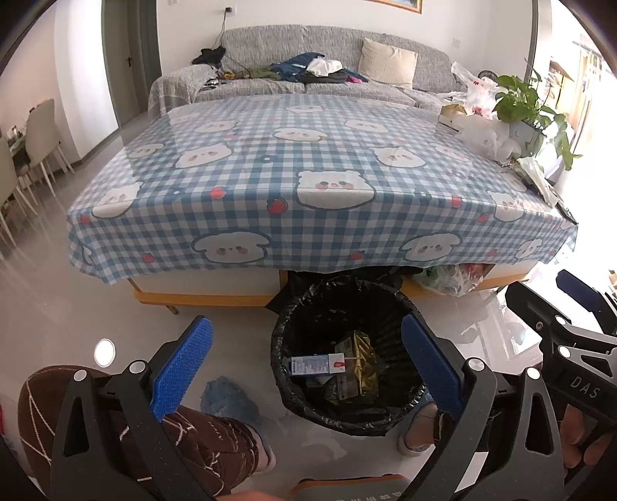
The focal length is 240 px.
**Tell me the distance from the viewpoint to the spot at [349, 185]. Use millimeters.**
301 millimeters

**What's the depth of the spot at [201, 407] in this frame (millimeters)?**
457 millimeters

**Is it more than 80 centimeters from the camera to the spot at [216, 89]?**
yes

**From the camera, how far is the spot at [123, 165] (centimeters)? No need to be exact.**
36 centimeters

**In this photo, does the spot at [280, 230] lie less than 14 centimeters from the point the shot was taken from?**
no

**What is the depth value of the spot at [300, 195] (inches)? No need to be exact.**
11 inches

